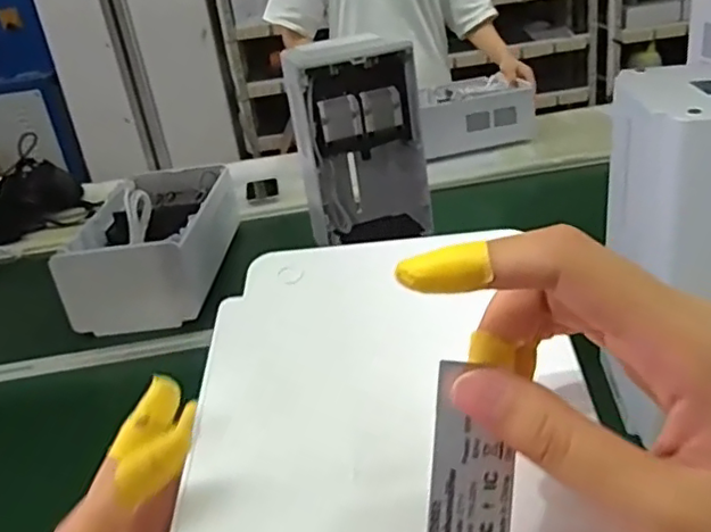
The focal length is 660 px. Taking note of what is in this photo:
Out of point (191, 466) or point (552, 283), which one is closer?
point (552, 283)

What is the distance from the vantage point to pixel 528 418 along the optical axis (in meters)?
0.17

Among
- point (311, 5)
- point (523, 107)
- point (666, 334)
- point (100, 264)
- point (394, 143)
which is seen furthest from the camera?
point (311, 5)

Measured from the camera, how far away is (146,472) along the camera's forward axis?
210 millimetres

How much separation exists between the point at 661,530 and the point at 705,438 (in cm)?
2.4

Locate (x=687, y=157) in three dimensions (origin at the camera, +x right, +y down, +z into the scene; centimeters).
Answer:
(27.4, -9.0, 52.6)

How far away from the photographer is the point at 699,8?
1.10 m

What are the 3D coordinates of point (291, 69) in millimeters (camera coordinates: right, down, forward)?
(-97, -302, 1000)

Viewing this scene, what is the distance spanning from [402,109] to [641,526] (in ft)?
3.27

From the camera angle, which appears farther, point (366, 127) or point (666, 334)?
point (366, 127)

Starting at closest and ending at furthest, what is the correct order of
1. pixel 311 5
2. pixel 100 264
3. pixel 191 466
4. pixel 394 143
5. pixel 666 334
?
pixel 666 334, pixel 191 466, pixel 100 264, pixel 394 143, pixel 311 5

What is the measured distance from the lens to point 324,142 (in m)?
1.08

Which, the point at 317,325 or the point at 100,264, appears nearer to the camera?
the point at 317,325

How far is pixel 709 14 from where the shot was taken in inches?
42.09

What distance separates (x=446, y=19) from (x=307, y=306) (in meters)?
1.59

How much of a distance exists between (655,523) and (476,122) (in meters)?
1.38

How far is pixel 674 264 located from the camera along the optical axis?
57.8 cm

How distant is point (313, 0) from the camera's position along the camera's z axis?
5.447ft

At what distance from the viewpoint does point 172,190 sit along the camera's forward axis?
1.25 metres

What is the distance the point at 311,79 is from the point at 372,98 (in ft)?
0.36

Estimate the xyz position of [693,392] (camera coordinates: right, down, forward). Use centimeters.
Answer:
(8.1, 3.0, 15.5)

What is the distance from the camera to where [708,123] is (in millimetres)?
508

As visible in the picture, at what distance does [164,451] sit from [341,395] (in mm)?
69
